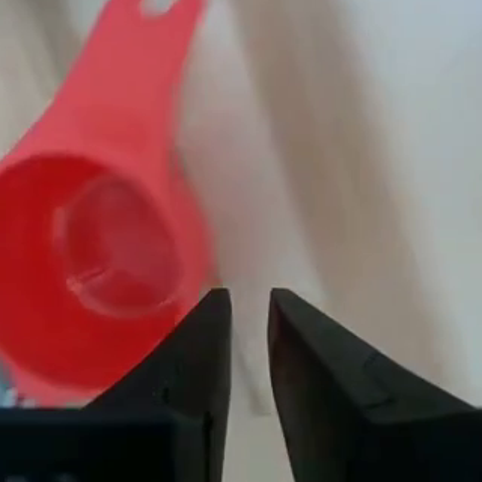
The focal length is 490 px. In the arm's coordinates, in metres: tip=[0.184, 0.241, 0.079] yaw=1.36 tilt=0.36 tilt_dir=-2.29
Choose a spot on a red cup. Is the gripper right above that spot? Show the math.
Red cup: pixel (86, 240)
Spot straight below the gripper: (299, 235)
Offset right in the image ≈ -0.090 m
Offset up in the image ≈ -0.007 m
Image right, in the arm's axes = (cos(yaw), sin(yaw)) = (cos(1.36), sin(1.36)) = (0.209, 0.978)
Image up, in the arm's axes = (-sin(yaw), cos(yaw)) = (-0.978, 0.209)
Move = offset right × image right + offset up × image up = -0.090 × (0.209, 0.978) + (-0.007) × (-0.978, 0.209) = (-0.012, -0.089) m
Target = tip + move = (0.184, 0.241) + (-0.012, -0.089) = (0.172, 0.152) m
Length of the move = √((-0.012)² + (-0.089)²) = 0.090 m
Lined up (within 0.02 m)? 0.090 ≥ 0.02, so no
